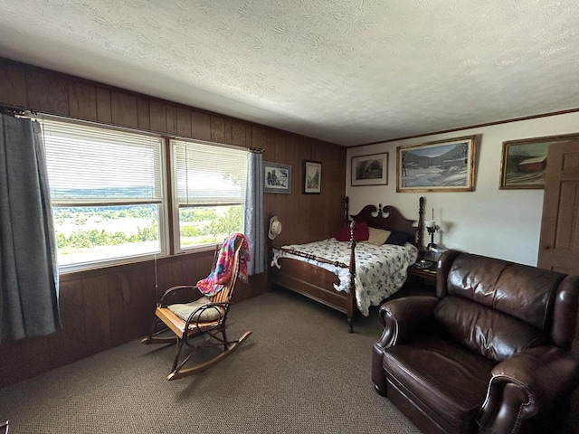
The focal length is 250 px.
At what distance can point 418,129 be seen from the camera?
12.1 ft

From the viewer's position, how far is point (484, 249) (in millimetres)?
3480

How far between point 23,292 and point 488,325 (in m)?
3.37

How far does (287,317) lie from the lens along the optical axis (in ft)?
9.92

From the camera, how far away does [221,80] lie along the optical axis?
7.00ft

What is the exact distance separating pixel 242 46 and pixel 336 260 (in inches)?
92.4

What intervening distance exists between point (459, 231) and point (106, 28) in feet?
14.5

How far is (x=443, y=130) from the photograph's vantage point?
370cm

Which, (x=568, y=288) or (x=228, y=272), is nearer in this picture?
(x=568, y=288)

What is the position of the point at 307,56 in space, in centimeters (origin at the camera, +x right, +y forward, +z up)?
(12, 173, 111)

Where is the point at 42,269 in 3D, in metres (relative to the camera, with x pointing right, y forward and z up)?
(-1.91, 1.92, -0.41)

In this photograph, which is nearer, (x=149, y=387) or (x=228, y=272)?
(x=149, y=387)

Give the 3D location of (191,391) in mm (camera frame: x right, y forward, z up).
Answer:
(-741, 1886, -1316)

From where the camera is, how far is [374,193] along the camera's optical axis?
462cm

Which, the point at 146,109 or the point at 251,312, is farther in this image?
the point at 251,312

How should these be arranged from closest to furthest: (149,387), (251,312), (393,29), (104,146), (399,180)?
(393,29), (149,387), (104,146), (251,312), (399,180)

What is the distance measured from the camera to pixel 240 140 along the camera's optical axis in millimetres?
3279

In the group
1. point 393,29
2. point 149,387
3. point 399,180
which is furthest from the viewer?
point 399,180

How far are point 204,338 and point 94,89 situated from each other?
100 inches

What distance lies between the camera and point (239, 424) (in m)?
1.61

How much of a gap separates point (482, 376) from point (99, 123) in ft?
11.1

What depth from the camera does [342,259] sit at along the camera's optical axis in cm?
323

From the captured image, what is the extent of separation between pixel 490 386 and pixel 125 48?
290 centimetres
